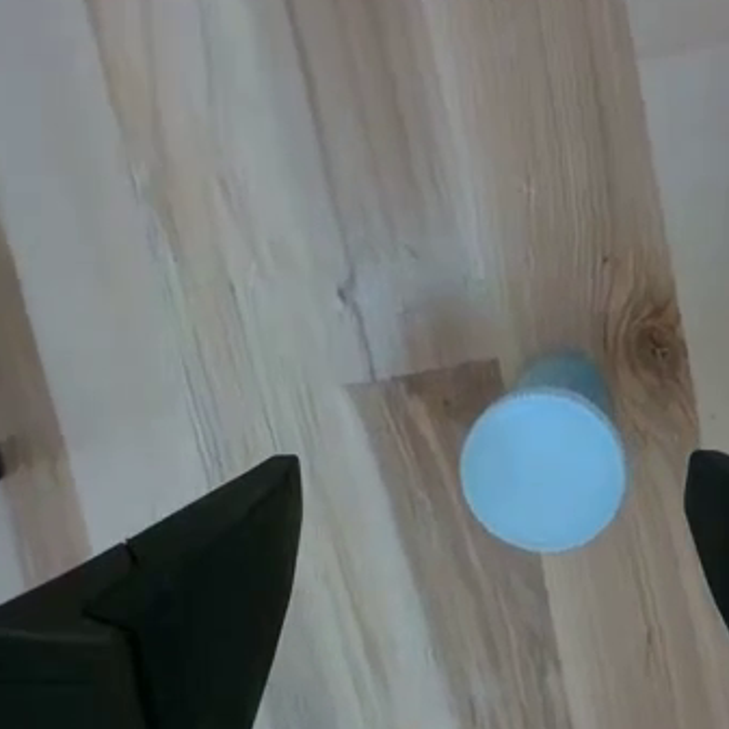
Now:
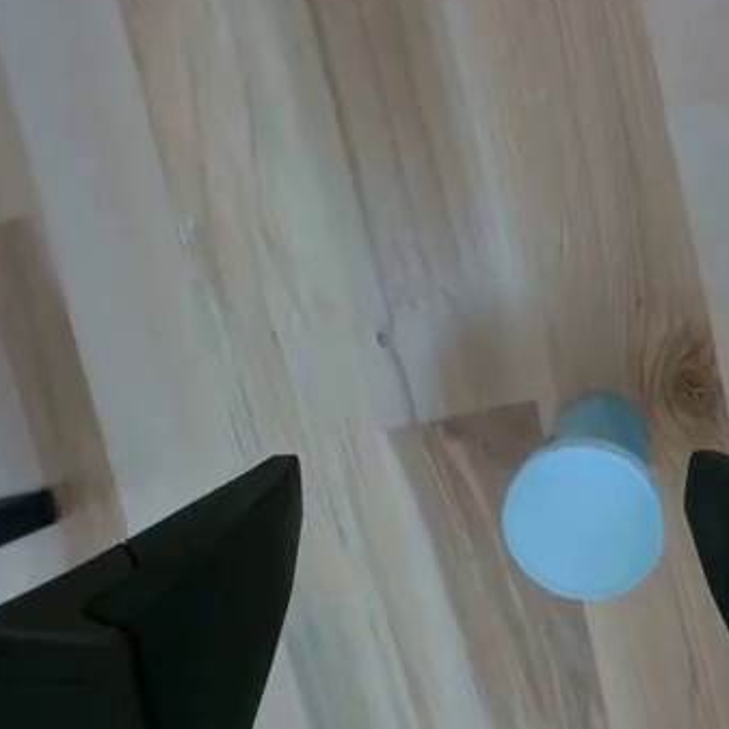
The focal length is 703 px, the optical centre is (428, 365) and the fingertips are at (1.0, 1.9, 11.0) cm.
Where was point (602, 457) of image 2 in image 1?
[562, 405]
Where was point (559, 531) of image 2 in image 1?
[517, 482]
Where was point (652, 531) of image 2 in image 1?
[612, 483]
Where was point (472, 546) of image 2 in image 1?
[431, 505]
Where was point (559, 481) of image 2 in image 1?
[519, 431]
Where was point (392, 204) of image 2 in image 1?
[355, 153]
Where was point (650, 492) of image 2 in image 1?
[611, 442]
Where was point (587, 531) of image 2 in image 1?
[545, 480]
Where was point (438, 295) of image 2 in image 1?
[401, 250]
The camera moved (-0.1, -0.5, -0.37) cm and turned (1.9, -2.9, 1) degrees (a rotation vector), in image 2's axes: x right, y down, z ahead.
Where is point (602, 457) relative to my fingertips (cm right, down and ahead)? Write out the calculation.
Match in image 1: (562, 405)
Lens distortion: small
With the camera's turn undone = (562, 405) rotated by (-1.9, 2.9, -1) degrees = (601, 426)
Parallax in y = 426 − 457 = -31 px
Pixels from centre = 426 − 365 = 61 px
Depth = (focal length × move down − pixels from centre × move ahead) ÷ parallax = (703 × (-0.5) − 61 × (-0.37)) ÷ (-31) = (-351.5 − (-22.57)) ÷ (-31) = -328.93 ÷ (-31) = 10.6 cm
Right of the camera = (x − centre x) × depth ÷ focal length = (602 − 428) × 10.6 ÷ 703 = 2.6 cm
Down from the camera = (y − centre y) × depth ÷ focal length = (457 − 365) × 10.6 ÷ 703 = 1.4 cm
Offset = (right, down, depth) − fingertips = (2.6, 1.4, 10.6) − (1.0, 1.9, 11.0) = (1.6, -0.5, -0.4) cm
Between the fingers? yes
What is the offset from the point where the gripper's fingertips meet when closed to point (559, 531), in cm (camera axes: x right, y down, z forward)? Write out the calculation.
Match in image 1: (517, 482)
Lens distortion: small
With the camera's turn undone = (517, 482) rotated by (-1.9, 2.9, -1) degrees = (556, 505)
Parallax in y = 505 − 531 = -26 px
Pixels from centre = 505 − 365 = 140 px
Depth = (focal length × move down − pixels from centre × move ahead) ÷ parallax = (703 × (-0.5) − 140 × (-0.37)) ÷ (-26) = (-351.5 − (-51.8)) ÷ (-26) = -299.7 ÷ (-26) = 11.5 cm
Right of the camera = (x − centre x) × depth ÷ focal length = (559 − 428) × 11.5 ÷ 703 = 2.1 cm
Down from the camera = (y − centre y) × depth ÷ focal length = (531 − 365) × 11.5 ÷ 703 = 2.7 cm
Offset = (right, down, depth) − fingertips = (2.1, 2.7, 11.5) − (1.0, 1.9, 11.0) = (1.1, 0.8, 0.5) cm
Between the fingers? yes
